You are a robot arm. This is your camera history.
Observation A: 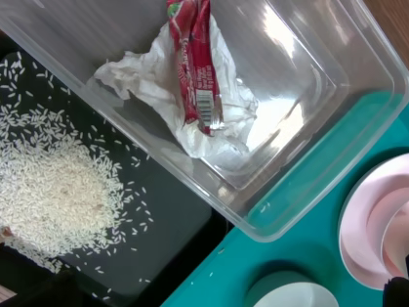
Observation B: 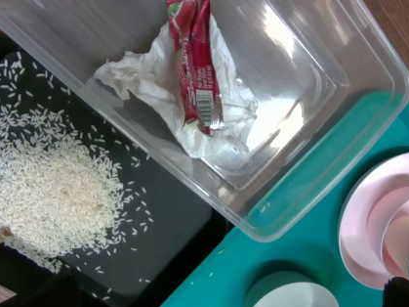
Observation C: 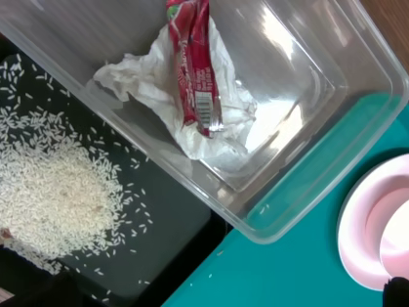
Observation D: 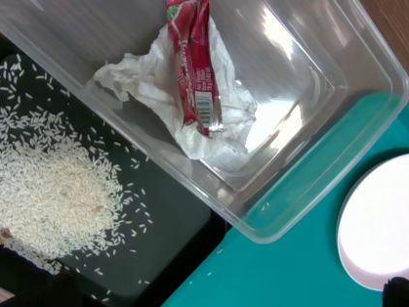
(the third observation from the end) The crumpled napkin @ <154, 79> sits 259mm from the camera.
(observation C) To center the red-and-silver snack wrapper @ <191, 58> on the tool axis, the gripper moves 36mm left and 44mm up.
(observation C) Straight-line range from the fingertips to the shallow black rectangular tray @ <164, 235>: 272mm.
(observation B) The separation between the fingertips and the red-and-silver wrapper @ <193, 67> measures 221mm.
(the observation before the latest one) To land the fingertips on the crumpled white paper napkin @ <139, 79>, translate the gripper 78mm left, 29mm up and 201mm forward.
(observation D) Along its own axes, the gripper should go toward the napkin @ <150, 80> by 70mm left and 28mm up.
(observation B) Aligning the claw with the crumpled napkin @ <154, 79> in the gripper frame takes 65mm left and 30mm up.
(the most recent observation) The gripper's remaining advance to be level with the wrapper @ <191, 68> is 210mm.
